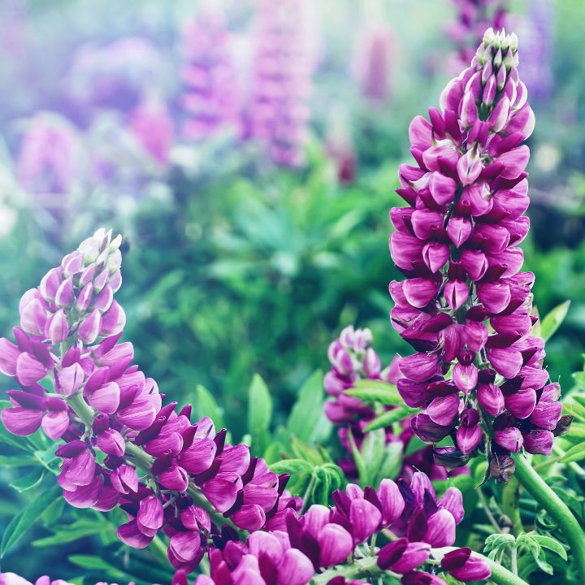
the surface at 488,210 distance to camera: 477 millimeters
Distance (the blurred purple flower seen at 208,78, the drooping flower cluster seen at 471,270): 940 millimeters
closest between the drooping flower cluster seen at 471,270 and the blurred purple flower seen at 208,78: the drooping flower cluster
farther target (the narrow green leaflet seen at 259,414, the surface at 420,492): the narrow green leaflet seen at 259,414
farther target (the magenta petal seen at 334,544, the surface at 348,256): the surface at 348,256
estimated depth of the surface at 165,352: 987 millimeters
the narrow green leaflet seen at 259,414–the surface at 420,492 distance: 162 millimeters
